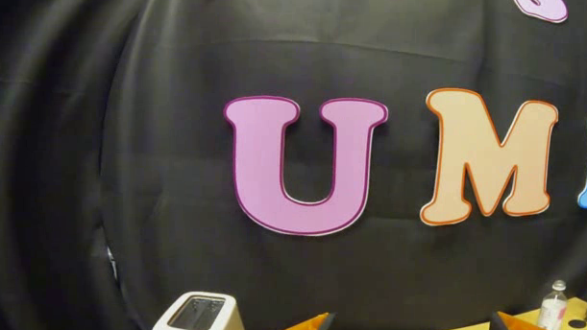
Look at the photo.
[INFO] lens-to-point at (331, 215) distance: 55 cm
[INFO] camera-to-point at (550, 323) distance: 38 cm
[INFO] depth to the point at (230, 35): 58 cm
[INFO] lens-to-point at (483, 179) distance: 51 cm
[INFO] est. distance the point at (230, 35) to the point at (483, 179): 61 cm
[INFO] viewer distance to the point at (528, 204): 50 cm
